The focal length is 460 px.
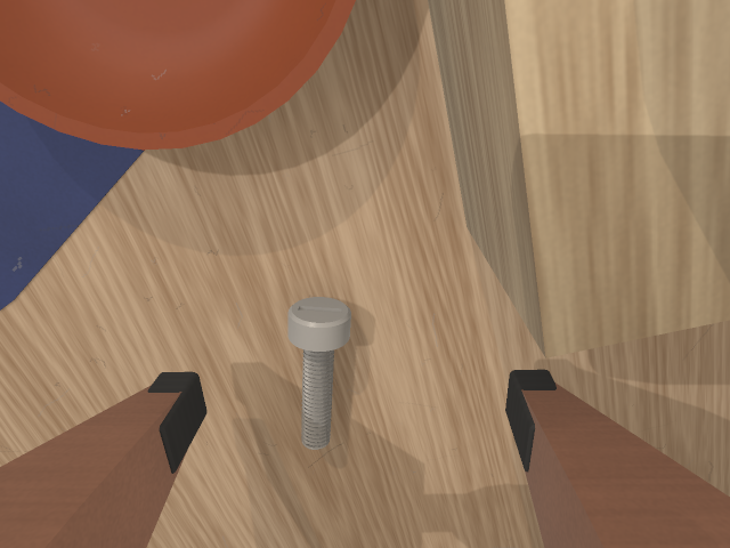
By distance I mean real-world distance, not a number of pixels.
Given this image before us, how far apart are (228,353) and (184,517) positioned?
0.066 meters

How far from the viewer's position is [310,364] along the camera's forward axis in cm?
11.5

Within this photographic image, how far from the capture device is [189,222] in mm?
113

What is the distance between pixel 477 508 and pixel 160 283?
0.119m

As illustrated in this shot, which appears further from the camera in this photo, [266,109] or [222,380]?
[222,380]

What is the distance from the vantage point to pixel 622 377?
127 mm

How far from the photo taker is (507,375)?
0.420 ft

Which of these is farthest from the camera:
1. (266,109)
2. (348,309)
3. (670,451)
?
(670,451)

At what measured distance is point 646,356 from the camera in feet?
0.409

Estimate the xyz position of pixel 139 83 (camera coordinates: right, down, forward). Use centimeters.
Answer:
(-4.4, -3.7, 9.3)

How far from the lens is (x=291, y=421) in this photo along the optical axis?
0.136m

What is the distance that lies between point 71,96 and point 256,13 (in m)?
0.038

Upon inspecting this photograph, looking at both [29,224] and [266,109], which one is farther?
[29,224]

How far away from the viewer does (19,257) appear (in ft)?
0.384

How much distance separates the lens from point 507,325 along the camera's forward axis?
122mm

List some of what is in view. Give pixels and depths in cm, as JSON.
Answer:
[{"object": "cube", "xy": [662, 156], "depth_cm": 4.9}, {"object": "bolt", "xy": [318, 335], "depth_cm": 10.7}]

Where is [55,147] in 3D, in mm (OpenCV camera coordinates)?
(-69, -28, 106)

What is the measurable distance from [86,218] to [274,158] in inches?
1.88
